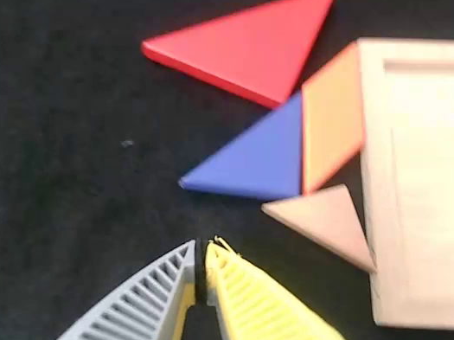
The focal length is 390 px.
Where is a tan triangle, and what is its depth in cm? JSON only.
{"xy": [324, 225], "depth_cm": 15.3}
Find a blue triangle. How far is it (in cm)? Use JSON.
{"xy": [255, 162], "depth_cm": 15.9}
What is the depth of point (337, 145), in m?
0.161
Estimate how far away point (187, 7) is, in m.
0.190
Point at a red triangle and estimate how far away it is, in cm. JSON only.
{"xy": [251, 45], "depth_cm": 17.5}
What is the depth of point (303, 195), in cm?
15.7
